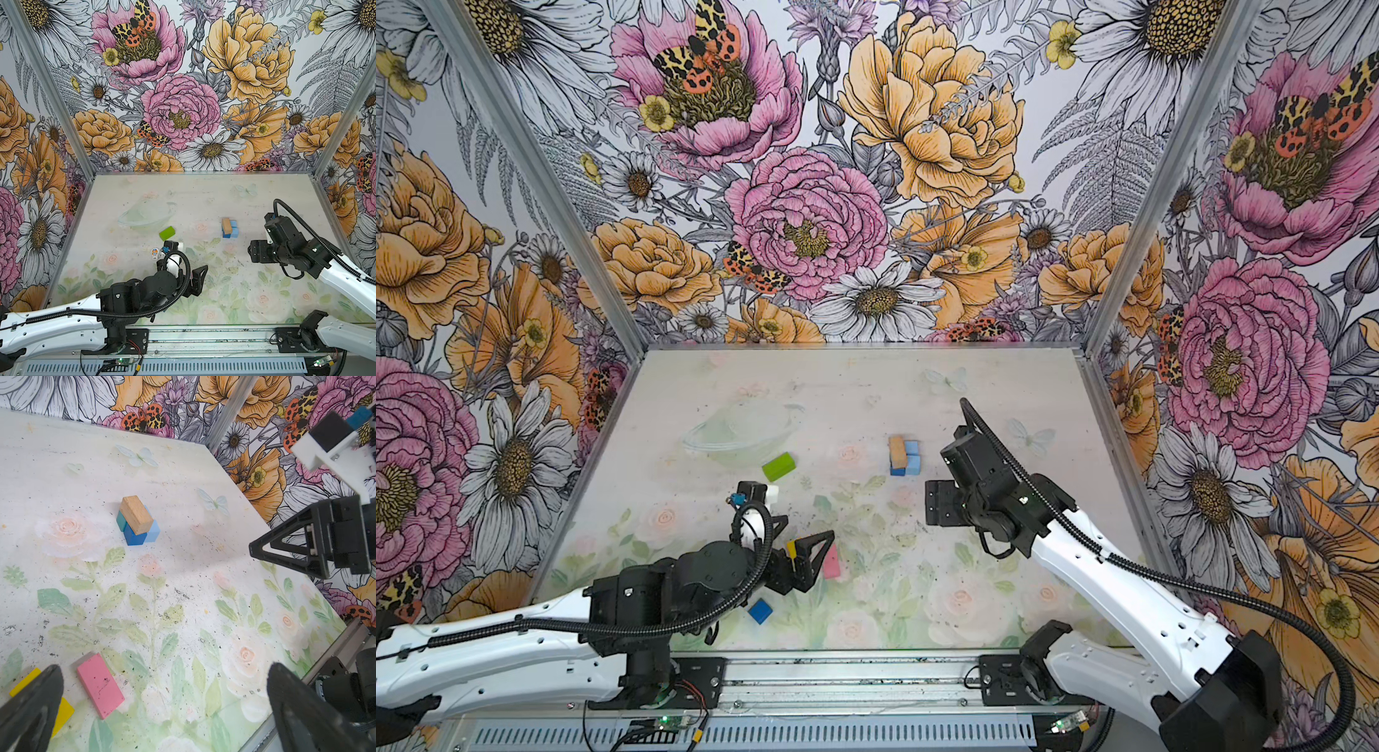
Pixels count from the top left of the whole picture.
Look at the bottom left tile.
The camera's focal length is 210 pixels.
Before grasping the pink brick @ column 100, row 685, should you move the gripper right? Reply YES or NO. NO
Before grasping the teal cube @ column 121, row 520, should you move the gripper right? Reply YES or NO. NO
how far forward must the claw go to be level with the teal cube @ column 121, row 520 322 mm or so.
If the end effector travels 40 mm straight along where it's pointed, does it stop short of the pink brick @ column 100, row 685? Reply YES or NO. YES
